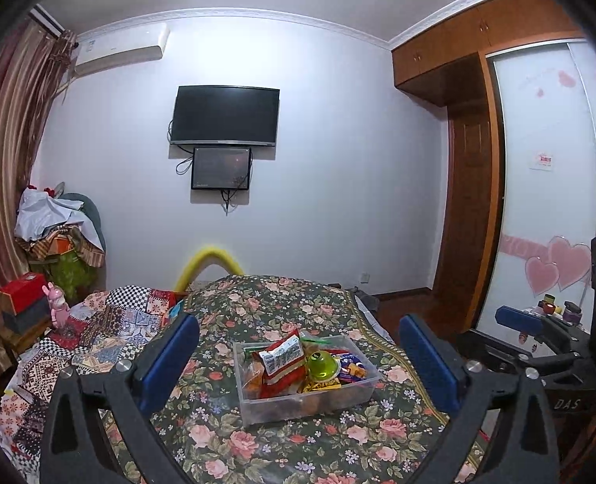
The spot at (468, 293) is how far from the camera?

175 centimeters or so.

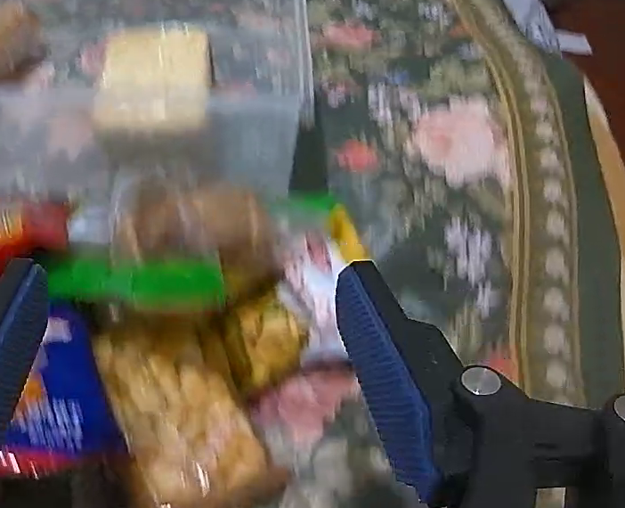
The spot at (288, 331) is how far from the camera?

21 centimeters or so.

